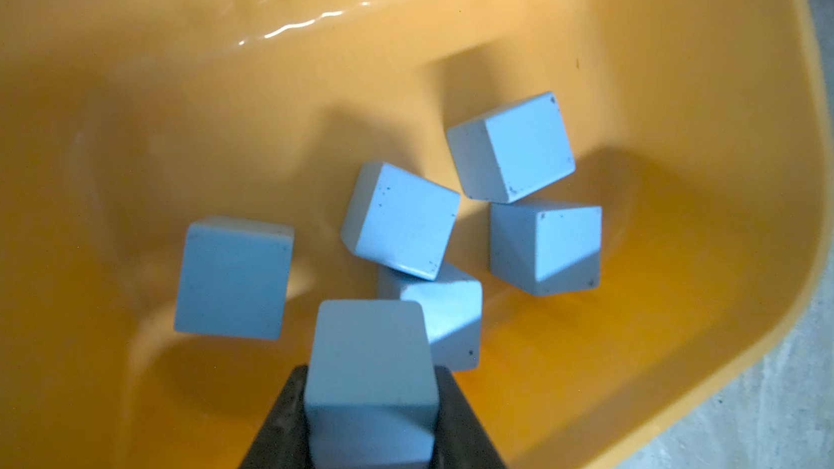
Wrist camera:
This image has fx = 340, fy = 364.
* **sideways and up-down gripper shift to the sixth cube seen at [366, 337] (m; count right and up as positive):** 0.000, 0.023
